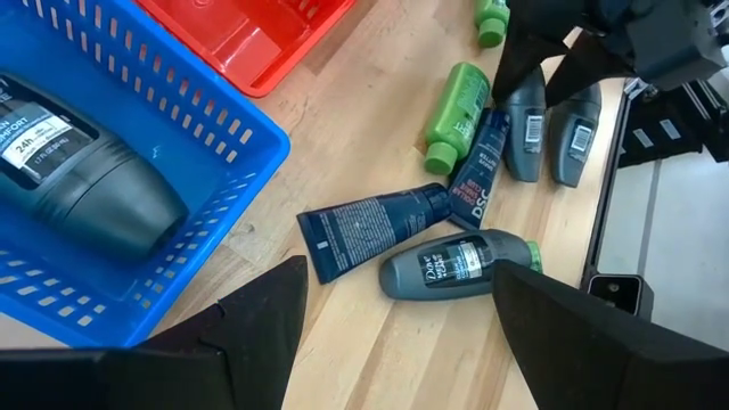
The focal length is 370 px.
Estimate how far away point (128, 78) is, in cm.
18.1
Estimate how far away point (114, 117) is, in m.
0.19
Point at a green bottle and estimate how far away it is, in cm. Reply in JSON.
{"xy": [453, 120], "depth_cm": 28.4}
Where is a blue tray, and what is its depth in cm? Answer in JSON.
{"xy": [87, 47], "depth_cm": 17.6}
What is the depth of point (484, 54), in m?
0.35
